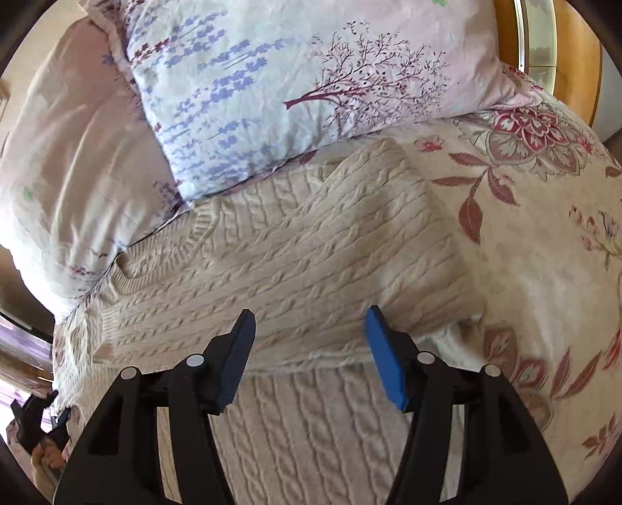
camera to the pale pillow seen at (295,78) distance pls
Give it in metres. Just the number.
0.14
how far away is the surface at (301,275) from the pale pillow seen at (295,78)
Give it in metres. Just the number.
0.14
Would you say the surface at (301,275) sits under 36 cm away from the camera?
yes
